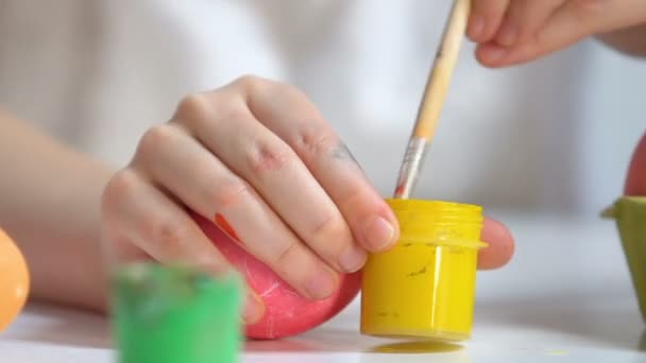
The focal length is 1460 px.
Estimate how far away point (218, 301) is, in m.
0.26
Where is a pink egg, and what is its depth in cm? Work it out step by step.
Location: (278, 292)
Edge pixels: (193, 215), (327, 320)
Apparent span = √((327 − 193)² + (320 − 215)²) = 170 px
Actual span ≈ 4.9 cm
Distance from the camera = focal length × actual span ÷ apparent span = 1460 × 4.9 ÷ 170 = 42.1 cm
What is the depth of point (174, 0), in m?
0.62
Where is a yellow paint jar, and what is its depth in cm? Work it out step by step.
Location: (425, 273)
Edge pixels: (397, 335), (455, 203)
Apparent span = √((455 − 397)² + (335 − 203)²) = 144 px
Actual span ≈ 4.1 cm
Distance from the camera = focal length × actual span ÷ apparent span = 1460 × 4.1 ÷ 144 = 41.6 cm
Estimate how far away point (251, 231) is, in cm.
40.9
